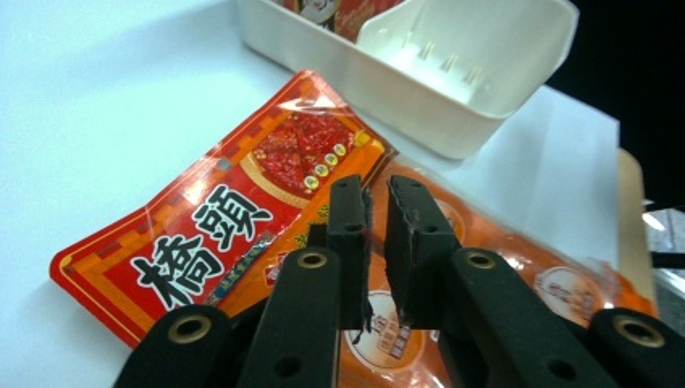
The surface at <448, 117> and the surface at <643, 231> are 21 centimeters apart.
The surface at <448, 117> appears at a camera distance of 23 centimeters.
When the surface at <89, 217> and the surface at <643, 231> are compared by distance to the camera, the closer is the surface at <89, 217>.
